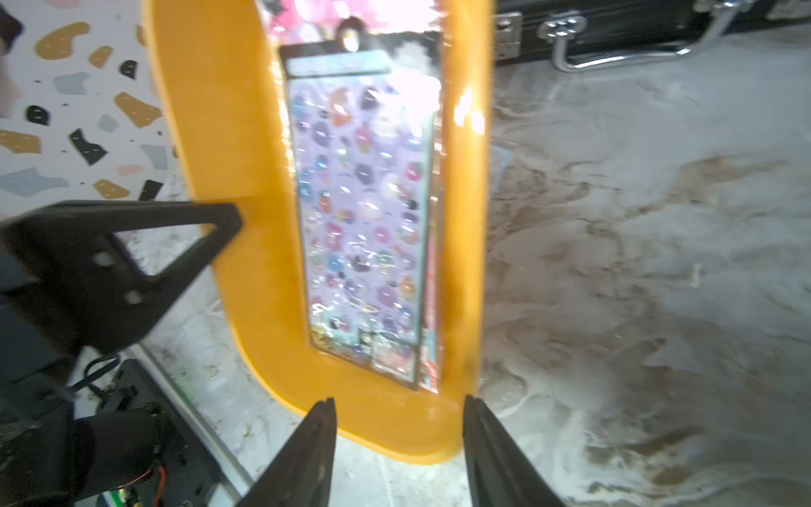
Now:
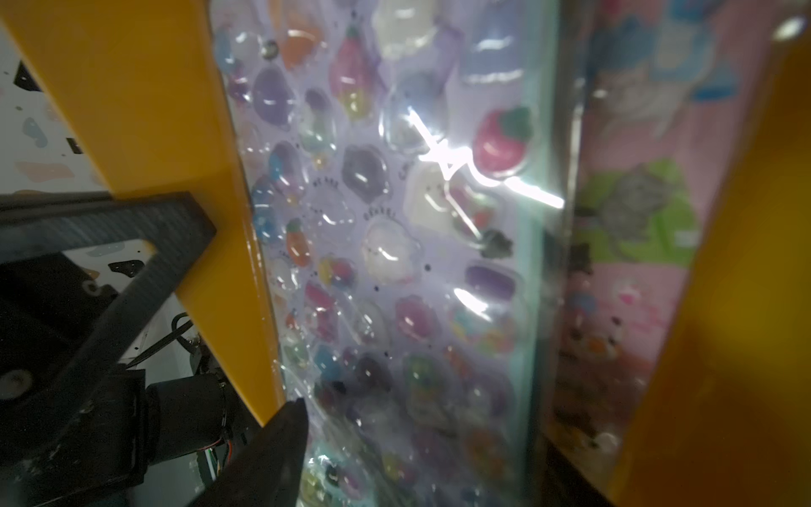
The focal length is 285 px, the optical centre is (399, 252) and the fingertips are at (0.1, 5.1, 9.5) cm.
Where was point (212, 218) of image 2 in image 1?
[244, 218]
